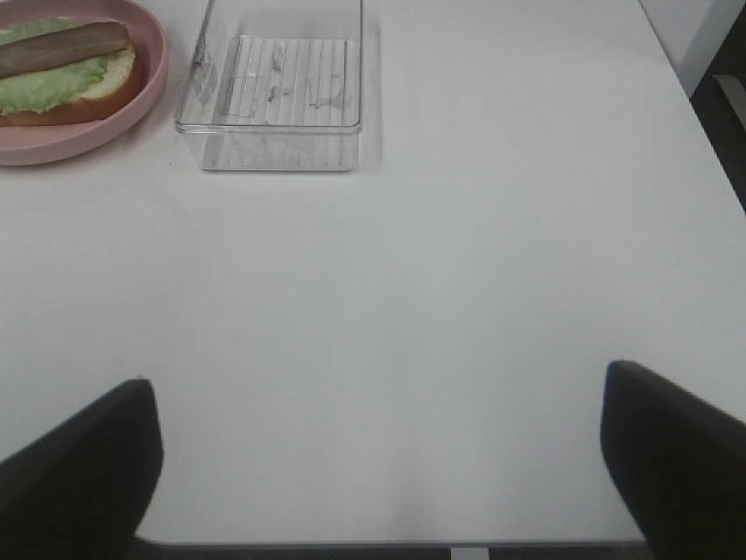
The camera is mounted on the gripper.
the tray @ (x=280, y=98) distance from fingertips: 16 inches
